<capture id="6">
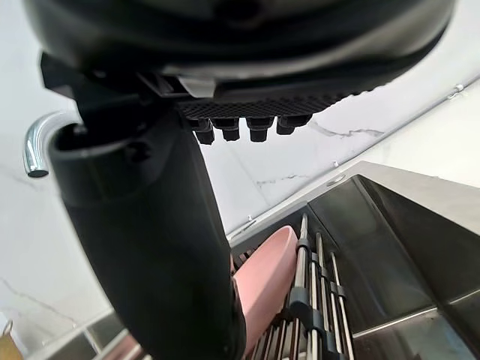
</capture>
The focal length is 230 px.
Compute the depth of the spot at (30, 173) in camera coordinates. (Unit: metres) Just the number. 0.268
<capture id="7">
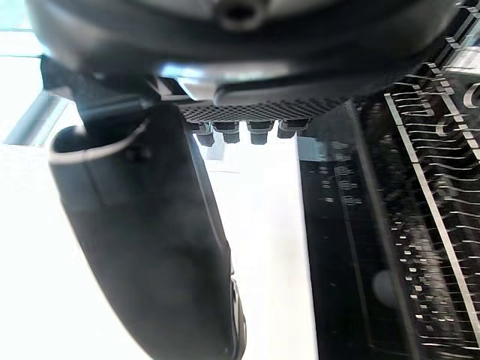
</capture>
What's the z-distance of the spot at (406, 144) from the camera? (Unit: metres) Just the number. 0.384
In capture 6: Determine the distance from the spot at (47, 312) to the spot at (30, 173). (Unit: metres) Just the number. 0.751
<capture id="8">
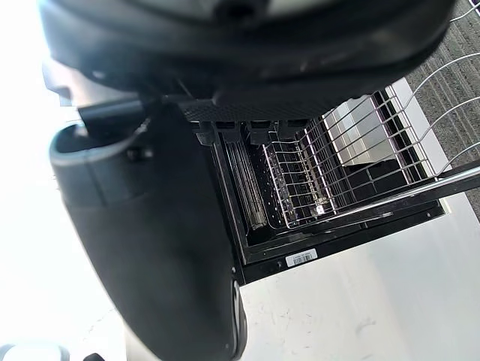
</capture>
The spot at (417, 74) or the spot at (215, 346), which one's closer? spot at (215, 346)
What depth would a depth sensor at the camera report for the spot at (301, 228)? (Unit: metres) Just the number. 0.363
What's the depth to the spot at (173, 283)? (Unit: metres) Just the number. 0.057
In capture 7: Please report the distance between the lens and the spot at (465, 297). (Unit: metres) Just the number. 0.271
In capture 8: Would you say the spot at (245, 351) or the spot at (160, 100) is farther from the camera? spot at (245, 351)
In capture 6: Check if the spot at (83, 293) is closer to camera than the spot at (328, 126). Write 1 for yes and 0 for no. 0
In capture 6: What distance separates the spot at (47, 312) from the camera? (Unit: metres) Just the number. 0.740
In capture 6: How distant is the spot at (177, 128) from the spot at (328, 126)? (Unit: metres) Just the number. 0.411
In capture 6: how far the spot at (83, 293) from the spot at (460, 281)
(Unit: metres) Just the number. 0.852
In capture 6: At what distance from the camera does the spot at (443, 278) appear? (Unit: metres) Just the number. 0.160
